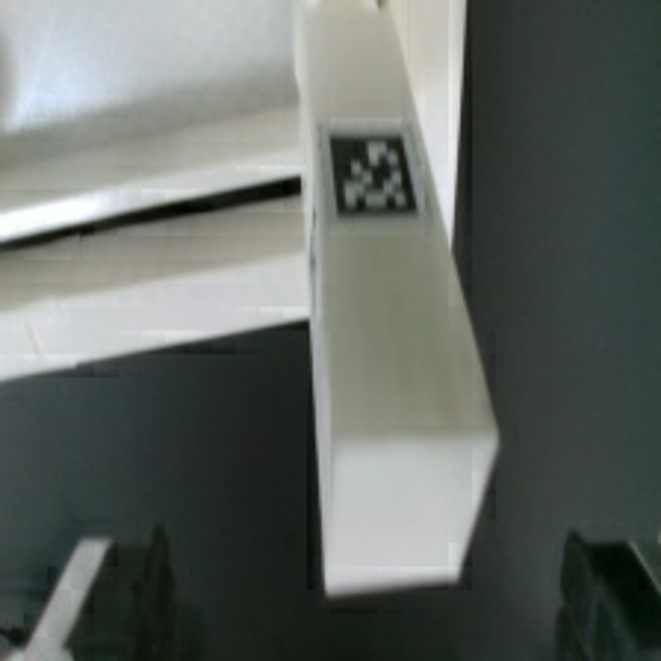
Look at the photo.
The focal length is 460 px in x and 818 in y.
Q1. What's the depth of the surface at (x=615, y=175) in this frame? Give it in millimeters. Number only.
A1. 233

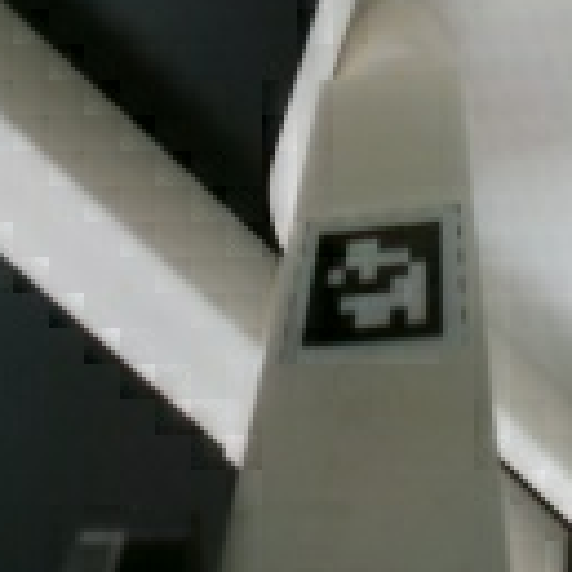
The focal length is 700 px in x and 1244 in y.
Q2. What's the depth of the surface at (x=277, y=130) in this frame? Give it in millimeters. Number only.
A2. 190

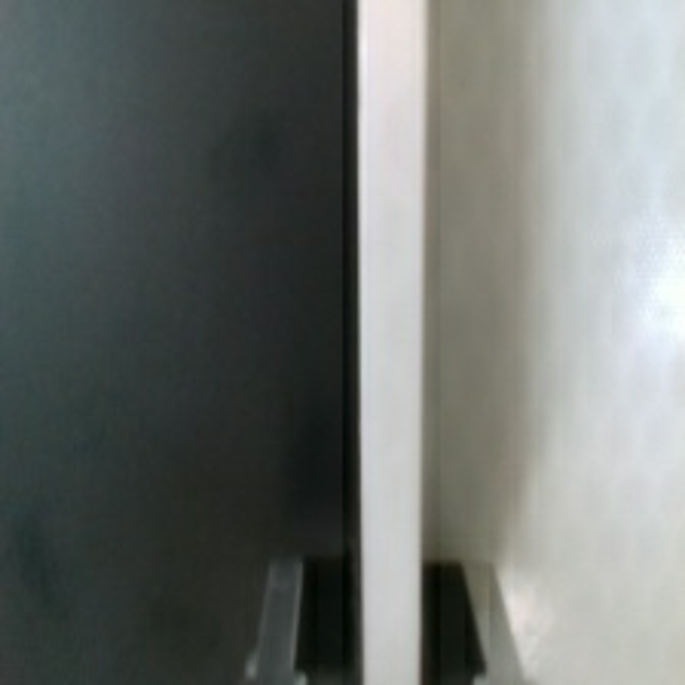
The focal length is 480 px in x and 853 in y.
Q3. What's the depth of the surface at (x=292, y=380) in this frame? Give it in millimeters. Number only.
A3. 91

